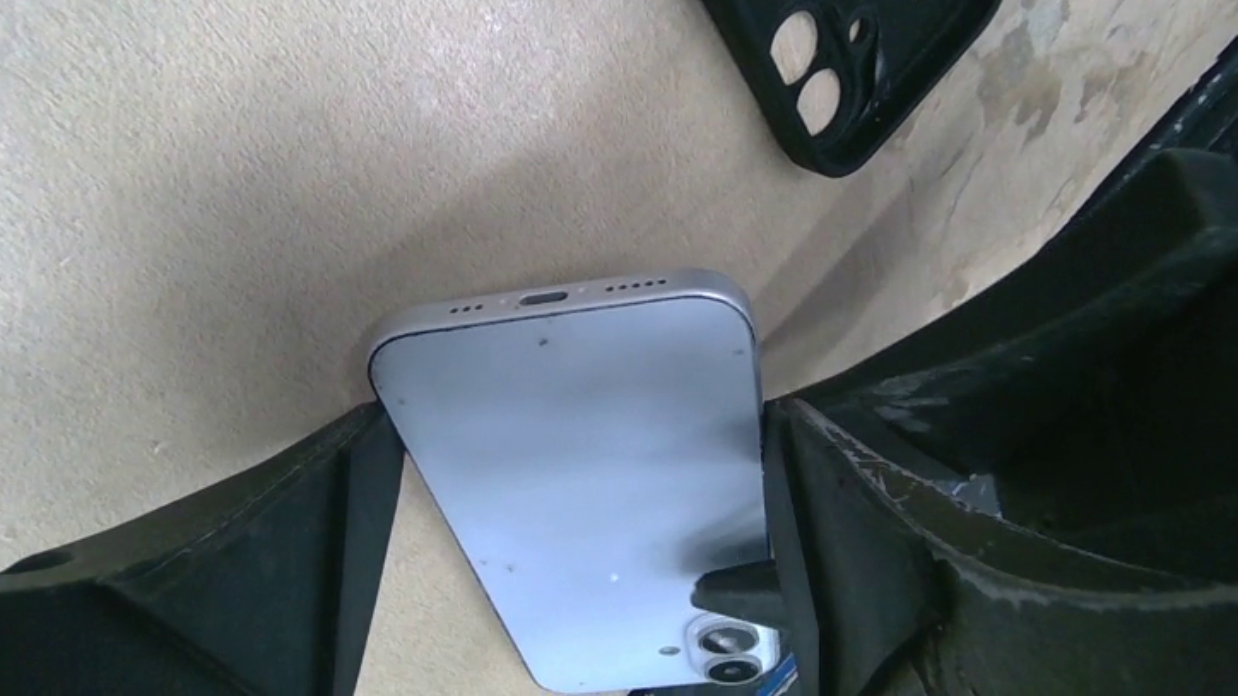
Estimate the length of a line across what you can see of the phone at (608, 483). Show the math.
True size ≈ 6.8 cm
Edge pixels: (433, 496), (759, 473)
Size in pixels = sqrt((759 - 433)^2 + (496 - 473)^2) = 327 px
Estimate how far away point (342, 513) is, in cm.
11.2
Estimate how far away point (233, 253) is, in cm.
12.5
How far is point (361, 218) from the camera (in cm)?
13.4
